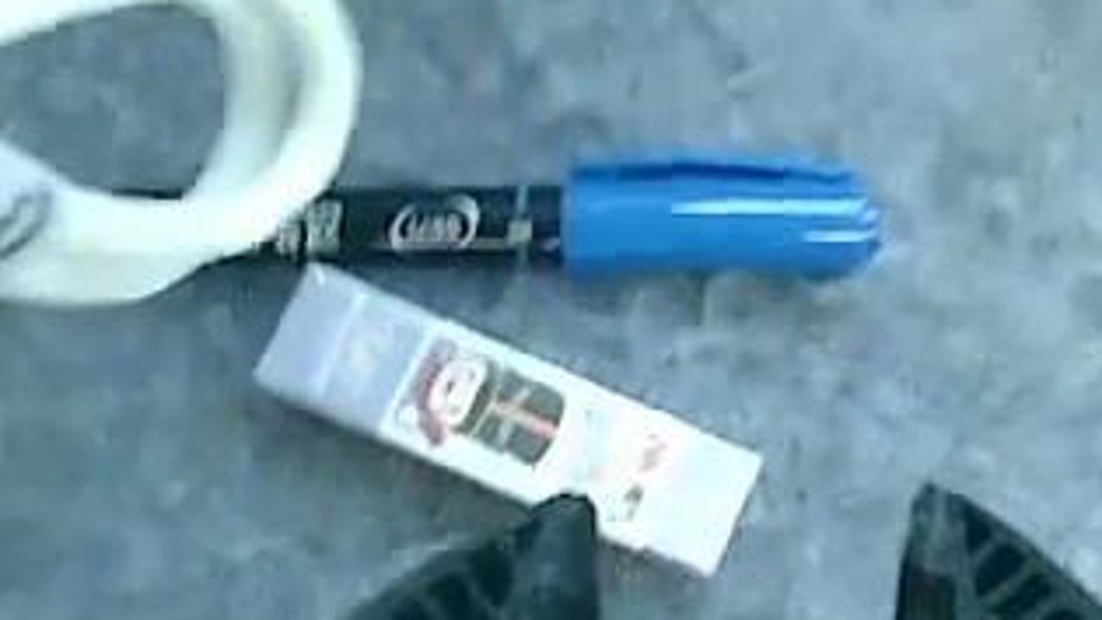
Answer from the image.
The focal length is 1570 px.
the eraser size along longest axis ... 2.4 inches
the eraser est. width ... 0.6 inches
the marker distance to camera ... 8.0 inches
